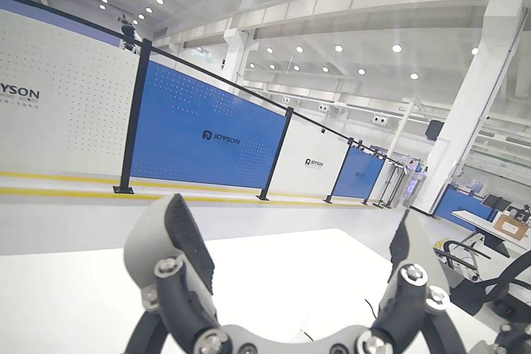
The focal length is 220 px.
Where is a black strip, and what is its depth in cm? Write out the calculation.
Location: (124, 187)
Edges: (123, 193), (140, 49)
Size in the image = √((140 − 123)² + (193 − 49)²) = 145 px
Actual size ≈ 109.1 cm
Distance = focal length × actual size / size in the image = 220 × 109.1 / 145 = 165.5 cm
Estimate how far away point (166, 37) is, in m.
5.619
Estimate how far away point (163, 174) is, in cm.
193.5
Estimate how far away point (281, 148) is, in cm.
267.5
